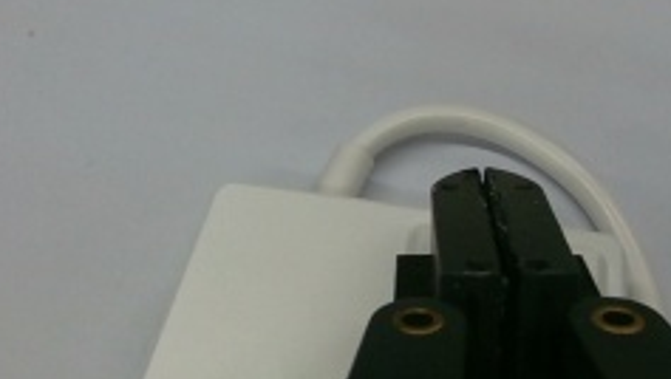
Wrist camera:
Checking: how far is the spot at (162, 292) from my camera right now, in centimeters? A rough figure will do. About 15 centimeters.
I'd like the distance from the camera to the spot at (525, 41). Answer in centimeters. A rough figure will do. About 18 centimeters.
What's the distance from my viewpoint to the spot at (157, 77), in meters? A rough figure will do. About 0.19 meters.
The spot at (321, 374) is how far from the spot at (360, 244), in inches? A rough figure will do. About 1 inch.
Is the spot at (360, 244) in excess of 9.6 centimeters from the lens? Yes.
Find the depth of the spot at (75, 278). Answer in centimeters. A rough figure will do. About 16 centimeters.
